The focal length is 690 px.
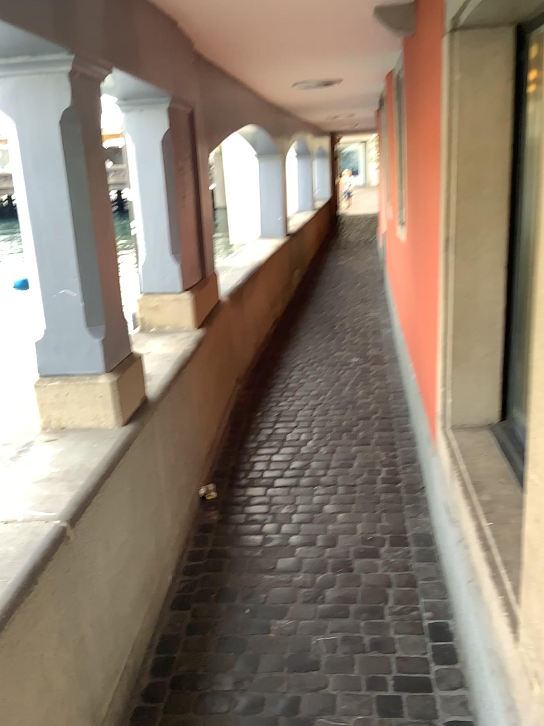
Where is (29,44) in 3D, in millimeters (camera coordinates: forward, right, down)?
(1922, -669, -874)

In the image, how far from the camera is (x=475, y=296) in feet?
8.07

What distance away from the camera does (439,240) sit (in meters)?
2.58

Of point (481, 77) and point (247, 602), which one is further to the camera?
point (247, 602)

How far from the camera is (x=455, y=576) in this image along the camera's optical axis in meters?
2.14

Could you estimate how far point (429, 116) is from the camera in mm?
2757

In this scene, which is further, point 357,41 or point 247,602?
point 357,41

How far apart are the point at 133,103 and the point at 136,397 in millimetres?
1534

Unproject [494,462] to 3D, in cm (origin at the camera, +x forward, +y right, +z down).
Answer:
(225, 72, 32)

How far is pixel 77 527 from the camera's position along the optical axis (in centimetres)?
173

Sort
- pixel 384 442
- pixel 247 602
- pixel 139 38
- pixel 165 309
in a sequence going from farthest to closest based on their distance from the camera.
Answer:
pixel 384 442
pixel 165 309
pixel 139 38
pixel 247 602

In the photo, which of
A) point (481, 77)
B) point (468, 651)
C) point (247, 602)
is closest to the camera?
point (468, 651)

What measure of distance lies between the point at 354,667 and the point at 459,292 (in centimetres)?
130

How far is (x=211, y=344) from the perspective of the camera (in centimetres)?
375

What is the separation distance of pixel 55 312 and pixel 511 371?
1.64 metres

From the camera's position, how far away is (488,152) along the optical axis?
7.60 feet

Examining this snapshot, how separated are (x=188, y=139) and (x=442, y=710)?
9.51 ft

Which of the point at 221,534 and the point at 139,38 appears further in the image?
the point at 221,534

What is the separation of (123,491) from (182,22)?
2206 mm

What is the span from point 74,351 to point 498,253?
57.9 inches

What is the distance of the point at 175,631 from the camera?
2339 mm

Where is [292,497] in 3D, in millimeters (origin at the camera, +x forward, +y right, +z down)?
(3207, 97, 627)

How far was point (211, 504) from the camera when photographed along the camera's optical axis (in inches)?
126
